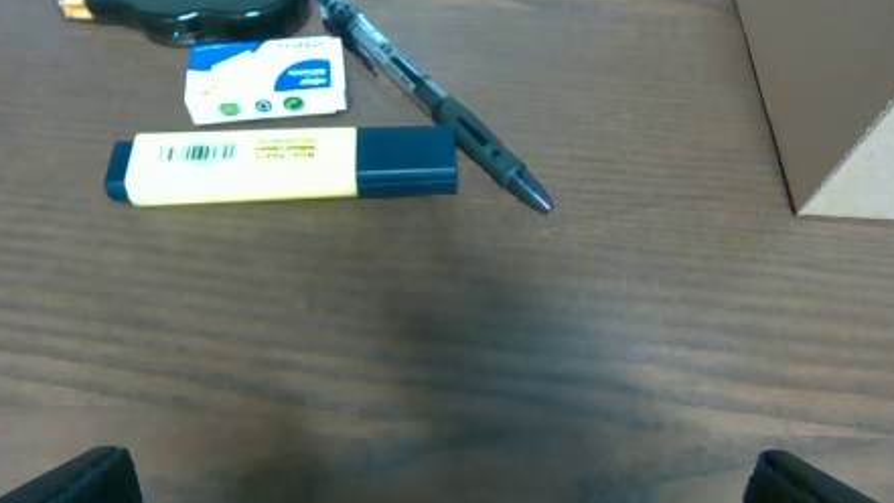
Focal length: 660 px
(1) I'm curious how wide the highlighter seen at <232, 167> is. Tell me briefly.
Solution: 2.5 cm, roughly.
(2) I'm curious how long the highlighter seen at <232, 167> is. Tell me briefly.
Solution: Around 11.4 cm long.
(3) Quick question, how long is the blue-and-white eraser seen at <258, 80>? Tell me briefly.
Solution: I make the blue-and-white eraser seen at <258, 80> about 5.5 cm.
